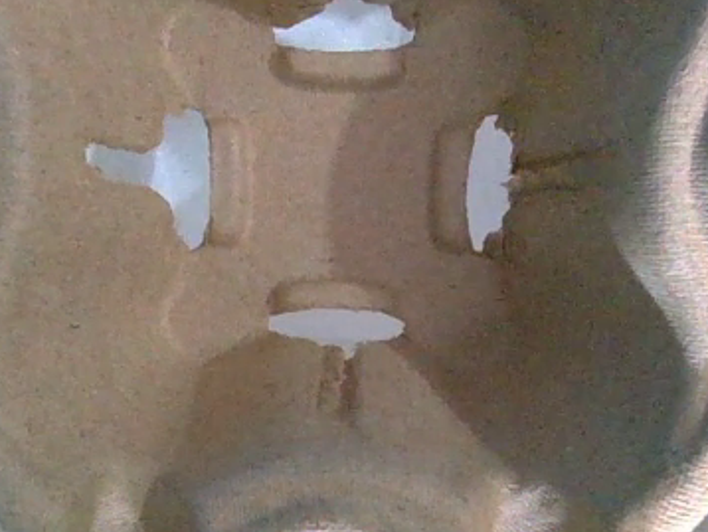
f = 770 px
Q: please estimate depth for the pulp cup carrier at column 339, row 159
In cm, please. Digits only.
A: 12.3
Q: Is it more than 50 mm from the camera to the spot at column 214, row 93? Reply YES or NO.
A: YES
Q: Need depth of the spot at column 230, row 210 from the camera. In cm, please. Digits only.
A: 12.1
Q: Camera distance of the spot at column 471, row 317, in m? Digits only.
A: 0.116
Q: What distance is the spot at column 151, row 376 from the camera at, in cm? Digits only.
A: 10.3
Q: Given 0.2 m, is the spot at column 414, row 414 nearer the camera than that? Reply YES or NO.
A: YES
